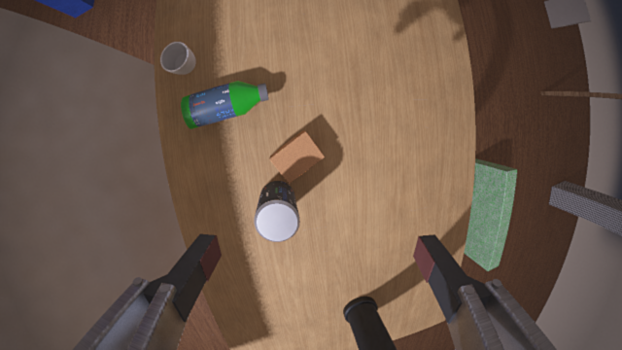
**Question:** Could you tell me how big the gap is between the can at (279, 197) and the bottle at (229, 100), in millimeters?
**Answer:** 129

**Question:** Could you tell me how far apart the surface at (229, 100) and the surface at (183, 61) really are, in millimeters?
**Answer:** 148

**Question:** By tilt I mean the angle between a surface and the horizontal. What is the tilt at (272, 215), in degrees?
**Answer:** 0

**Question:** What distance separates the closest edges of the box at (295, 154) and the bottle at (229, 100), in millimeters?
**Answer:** 79

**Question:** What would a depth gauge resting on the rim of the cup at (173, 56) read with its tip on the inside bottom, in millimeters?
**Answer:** 49

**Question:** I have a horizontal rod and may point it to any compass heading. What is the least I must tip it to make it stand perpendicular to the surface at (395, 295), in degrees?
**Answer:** 90

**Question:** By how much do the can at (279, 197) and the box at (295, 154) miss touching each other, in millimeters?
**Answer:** 9

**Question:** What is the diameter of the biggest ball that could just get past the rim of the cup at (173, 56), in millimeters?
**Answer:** 49

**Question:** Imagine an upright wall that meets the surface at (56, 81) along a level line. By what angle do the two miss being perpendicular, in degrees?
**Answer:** 90

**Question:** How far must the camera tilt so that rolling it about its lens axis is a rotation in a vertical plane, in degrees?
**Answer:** 75

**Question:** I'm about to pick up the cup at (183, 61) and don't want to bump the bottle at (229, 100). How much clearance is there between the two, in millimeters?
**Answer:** 44

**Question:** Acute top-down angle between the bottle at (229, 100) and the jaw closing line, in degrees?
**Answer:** 11

